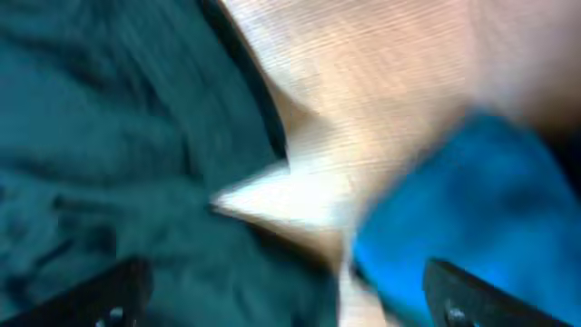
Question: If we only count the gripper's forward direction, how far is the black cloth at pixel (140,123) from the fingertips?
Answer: Approximately 12.9 centimetres.

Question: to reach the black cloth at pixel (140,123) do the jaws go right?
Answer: No.

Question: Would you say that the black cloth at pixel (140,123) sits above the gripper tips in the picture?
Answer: Yes.

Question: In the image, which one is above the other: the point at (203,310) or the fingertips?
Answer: The fingertips.

